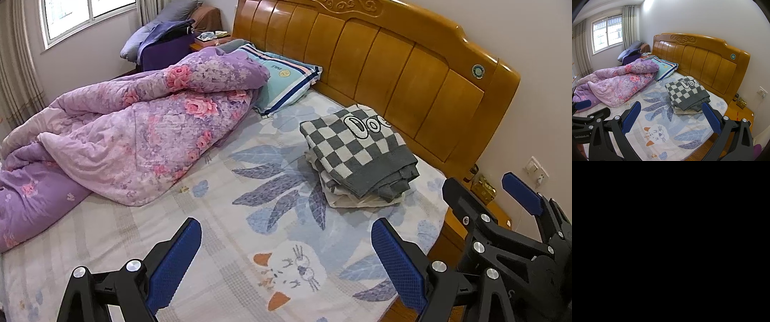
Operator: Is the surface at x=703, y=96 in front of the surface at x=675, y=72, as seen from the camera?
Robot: yes
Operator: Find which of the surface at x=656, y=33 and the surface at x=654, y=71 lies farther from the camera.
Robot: surface at x=656, y=33
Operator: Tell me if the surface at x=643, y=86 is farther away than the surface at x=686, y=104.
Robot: yes
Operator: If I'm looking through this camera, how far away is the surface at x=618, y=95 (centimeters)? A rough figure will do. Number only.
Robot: 66
